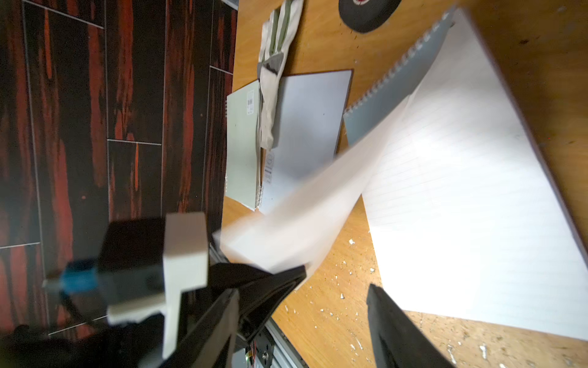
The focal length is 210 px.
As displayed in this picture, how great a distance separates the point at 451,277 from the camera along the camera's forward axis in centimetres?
19.2

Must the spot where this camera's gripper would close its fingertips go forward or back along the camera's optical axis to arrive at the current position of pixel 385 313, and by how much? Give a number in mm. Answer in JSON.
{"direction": "back", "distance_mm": 18}

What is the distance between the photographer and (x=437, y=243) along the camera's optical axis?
199 mm

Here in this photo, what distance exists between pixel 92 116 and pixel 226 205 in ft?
1.180

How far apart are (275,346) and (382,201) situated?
37.5cm

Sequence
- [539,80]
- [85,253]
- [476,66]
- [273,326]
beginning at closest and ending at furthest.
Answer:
[539,80] → [476,66] → [273,326] → [85,253]

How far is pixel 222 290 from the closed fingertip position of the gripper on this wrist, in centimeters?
7.5

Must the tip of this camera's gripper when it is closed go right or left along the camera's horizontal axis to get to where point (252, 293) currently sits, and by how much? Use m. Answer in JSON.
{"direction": "left", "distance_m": 0.032}

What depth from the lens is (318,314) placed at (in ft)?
1.091

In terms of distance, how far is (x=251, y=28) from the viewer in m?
0.476

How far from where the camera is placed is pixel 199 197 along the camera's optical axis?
671 mm

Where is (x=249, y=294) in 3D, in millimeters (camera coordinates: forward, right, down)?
(147, -33, 75)

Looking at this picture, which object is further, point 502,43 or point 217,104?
point 217,104

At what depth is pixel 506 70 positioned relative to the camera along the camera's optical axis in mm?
163

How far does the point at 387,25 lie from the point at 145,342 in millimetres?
348

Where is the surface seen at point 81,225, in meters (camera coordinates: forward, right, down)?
(0.503, -0.527, 0.098)

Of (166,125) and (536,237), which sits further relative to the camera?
(166,125)

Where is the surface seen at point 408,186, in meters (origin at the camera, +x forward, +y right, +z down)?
(0.215, 0.118, 0.004)

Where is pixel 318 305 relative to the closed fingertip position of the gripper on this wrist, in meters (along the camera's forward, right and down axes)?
(0.237, 0.035, 0.134)

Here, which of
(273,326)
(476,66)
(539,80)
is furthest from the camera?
(273,326)

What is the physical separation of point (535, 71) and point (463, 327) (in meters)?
0.204

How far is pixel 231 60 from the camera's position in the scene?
24.86 inches

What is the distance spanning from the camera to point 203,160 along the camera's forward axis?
652 mm

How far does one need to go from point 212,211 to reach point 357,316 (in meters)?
0.575

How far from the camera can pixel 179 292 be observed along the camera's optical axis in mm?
110

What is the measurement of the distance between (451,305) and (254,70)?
1.648 ft

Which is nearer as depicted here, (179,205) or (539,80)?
(539,80)
